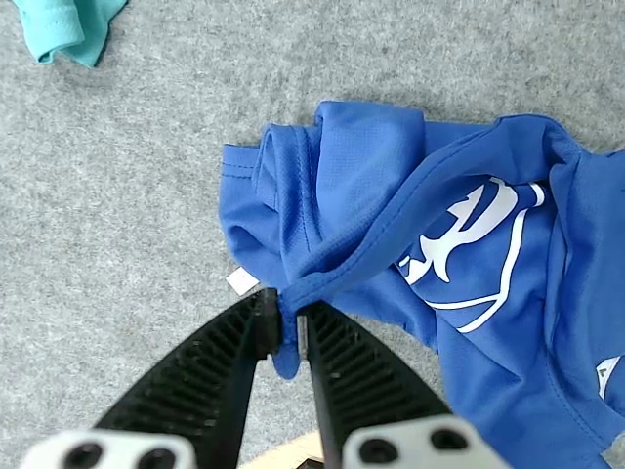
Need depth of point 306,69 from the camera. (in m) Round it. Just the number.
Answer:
0.24
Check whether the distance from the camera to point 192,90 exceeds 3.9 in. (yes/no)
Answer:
yes
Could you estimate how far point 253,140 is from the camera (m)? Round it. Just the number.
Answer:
0.25
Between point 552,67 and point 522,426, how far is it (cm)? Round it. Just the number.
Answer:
19
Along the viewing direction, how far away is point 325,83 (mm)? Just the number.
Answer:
245
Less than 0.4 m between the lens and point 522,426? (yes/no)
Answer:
yes
